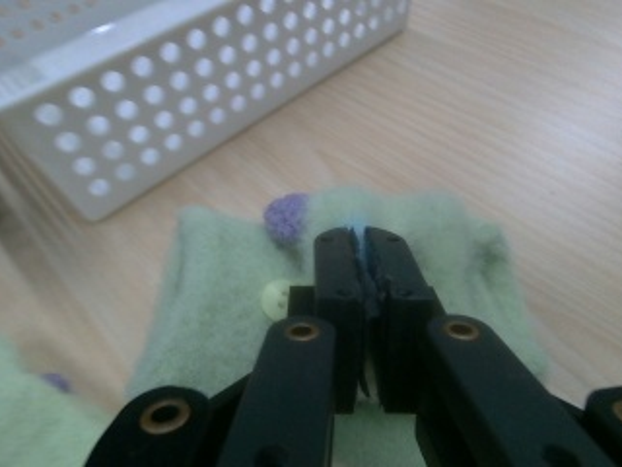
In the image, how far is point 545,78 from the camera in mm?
277

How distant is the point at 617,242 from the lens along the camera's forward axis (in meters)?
0.202

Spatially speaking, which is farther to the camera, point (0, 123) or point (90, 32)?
point (90, 32)

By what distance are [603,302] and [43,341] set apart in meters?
0.253

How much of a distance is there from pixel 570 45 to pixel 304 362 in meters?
0.334

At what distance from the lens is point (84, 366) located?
0.184 m

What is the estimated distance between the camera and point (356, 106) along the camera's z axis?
0.897 feet

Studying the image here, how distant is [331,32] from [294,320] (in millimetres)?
240

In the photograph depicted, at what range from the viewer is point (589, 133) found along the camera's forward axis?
0.245 meters

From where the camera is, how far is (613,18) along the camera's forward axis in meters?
0.311

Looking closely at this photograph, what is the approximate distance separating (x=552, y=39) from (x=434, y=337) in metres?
0.320

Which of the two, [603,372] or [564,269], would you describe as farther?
[564,269]

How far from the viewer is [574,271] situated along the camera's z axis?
195mm

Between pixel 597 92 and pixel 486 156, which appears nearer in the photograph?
pixel 486 156

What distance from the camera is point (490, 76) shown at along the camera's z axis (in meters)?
0.282

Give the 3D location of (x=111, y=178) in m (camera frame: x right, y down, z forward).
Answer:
(-0.102, -0.028, 0.217)

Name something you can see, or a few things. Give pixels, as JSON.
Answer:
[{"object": "pale green mitten", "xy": [226, 283]}, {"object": "small pale button", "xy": [275, 296]}, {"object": "purple pompom", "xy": [284, 215]}]

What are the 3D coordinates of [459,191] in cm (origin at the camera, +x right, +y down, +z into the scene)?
(8.0, -2.3, 22.7)
